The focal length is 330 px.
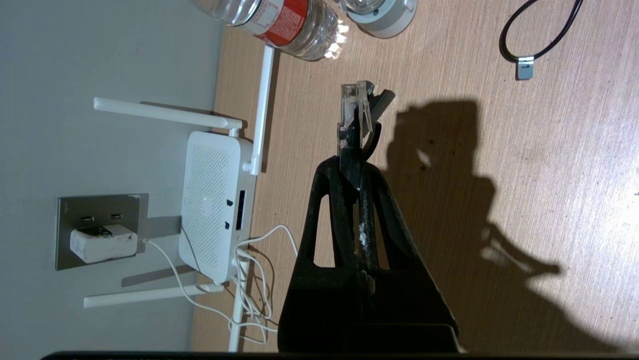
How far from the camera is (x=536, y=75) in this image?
262mm

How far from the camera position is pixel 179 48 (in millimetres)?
460

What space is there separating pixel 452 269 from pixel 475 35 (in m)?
0.218

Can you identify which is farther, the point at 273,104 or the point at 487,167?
the point at 273,104

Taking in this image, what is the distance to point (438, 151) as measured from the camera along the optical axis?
1.025 ft

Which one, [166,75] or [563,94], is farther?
[166,75]

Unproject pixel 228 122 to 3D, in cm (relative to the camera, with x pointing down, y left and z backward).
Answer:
(-8.5, 12.9, -44.5)

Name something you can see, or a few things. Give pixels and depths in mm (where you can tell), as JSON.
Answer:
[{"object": "router", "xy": [209, 214], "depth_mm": 478}, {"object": "clear plug", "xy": [354, 107]}]

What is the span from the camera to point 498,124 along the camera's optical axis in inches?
11.06

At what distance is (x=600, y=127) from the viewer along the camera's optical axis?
0.239m

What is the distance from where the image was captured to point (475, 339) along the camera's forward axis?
300mm

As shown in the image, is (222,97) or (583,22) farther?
(222,97)

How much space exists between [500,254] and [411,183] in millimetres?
103

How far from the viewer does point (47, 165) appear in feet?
1.195

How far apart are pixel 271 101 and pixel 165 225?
10.04 inches

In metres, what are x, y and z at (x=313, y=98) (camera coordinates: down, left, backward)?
(-0.105, 0.010, -0.401)

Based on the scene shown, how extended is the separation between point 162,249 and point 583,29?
56.4 cm

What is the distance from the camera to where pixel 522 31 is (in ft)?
0.874
